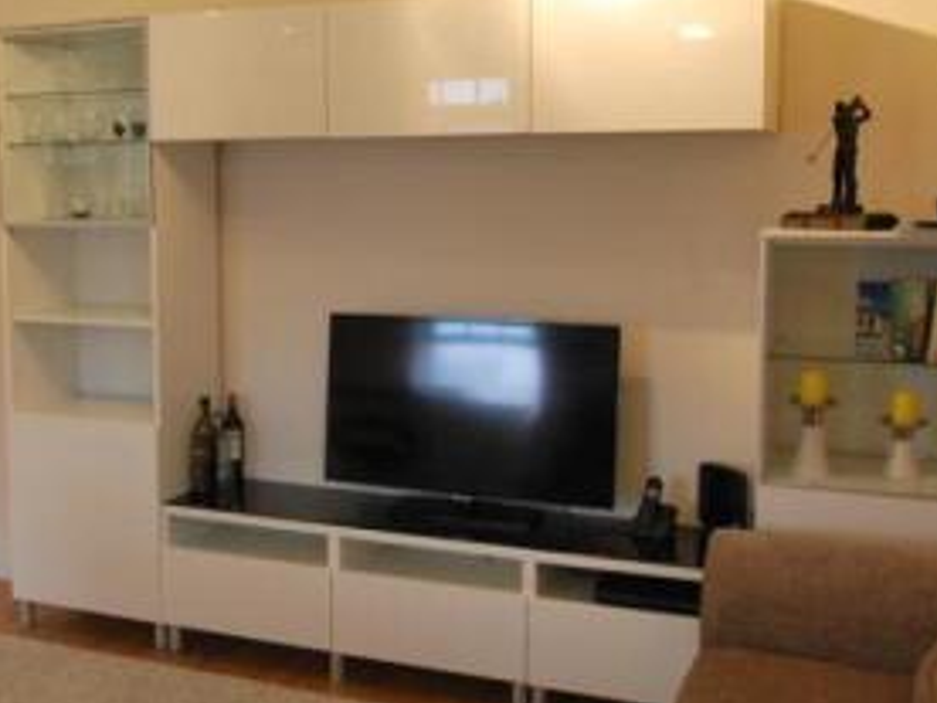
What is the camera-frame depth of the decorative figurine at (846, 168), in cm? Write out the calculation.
Opposite edges: (852, 92), (852, 228)
Real span across the line of sight ≈ 35.3 cm
Span in pixels = 228 − 92 = 136 px
Focal length ≈ 1170 px
Depth = focal length × real span ÷ span in pixels = 1170 × 35.3 ÷ 136 = 303.7 cm
